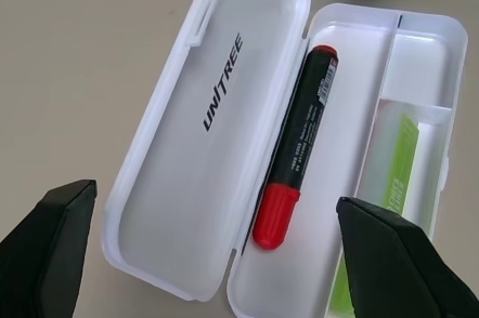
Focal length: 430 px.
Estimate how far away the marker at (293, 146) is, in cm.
22.8
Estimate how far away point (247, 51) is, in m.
0.223
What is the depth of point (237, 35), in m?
0.213
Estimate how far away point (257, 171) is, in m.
0.233
